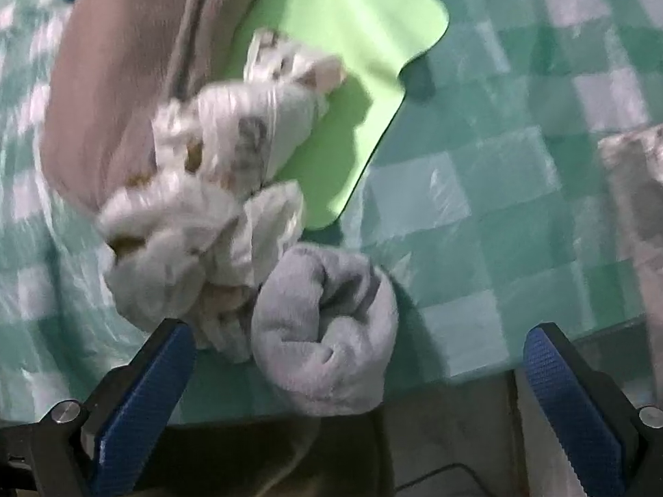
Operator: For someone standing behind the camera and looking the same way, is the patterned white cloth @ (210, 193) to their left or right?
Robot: left
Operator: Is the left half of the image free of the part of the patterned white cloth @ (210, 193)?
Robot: no
